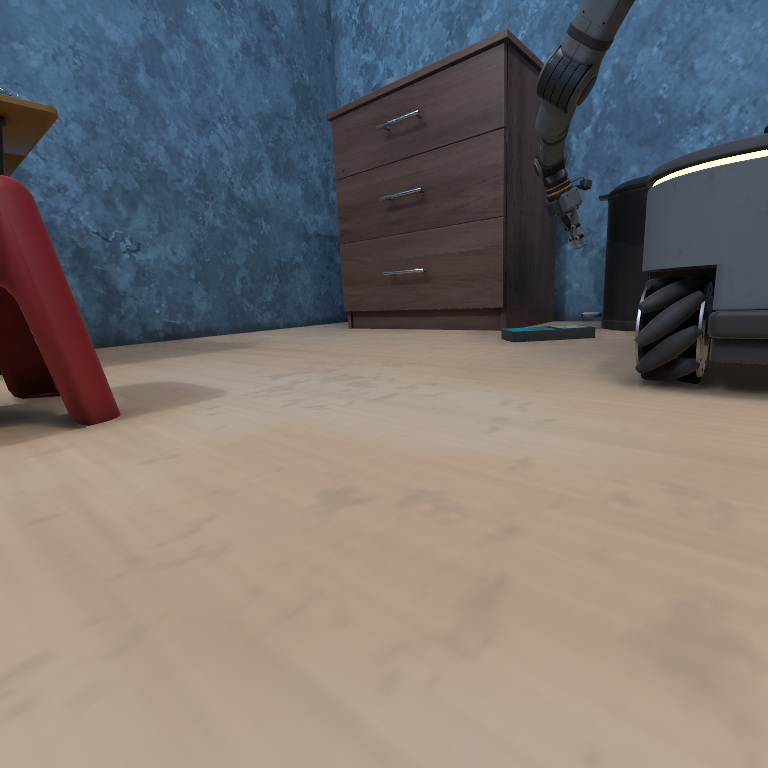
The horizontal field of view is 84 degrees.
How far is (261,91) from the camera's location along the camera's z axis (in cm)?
175.3

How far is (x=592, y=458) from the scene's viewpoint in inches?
11.86

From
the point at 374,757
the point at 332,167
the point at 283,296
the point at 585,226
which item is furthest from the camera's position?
the point at 332,167

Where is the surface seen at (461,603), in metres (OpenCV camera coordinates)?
(0.030, 0.086, 0.167)

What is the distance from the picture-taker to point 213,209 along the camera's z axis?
1.65 metres

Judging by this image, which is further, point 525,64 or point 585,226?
point 585,226

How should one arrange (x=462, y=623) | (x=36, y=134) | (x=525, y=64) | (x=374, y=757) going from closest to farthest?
(x=374, y=757) < (x=462, y=623) < (x=36, y=134) < (x=525, y=64)

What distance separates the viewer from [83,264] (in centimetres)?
135.3

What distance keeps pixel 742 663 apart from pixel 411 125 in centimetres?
150.8

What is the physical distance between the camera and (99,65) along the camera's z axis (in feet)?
4.38

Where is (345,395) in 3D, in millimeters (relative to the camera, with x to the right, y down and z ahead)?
(-48, 14, 537)

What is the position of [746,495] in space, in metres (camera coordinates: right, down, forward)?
(0.202, 0.062, 0.239)

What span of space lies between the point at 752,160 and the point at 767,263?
95 mm

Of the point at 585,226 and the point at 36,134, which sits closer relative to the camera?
the point at 36,134

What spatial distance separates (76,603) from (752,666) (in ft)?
0.81

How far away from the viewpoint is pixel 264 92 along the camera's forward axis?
176.4 cm

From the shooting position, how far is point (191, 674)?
14.1 centimetres

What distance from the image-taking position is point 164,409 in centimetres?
51.1

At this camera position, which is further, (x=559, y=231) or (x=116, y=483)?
(x=559, y=231)

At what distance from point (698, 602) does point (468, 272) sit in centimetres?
123.0

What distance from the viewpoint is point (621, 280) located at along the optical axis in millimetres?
1104

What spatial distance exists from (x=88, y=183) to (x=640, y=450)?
166.2 centimetres

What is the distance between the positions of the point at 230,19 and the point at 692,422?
2082 mm
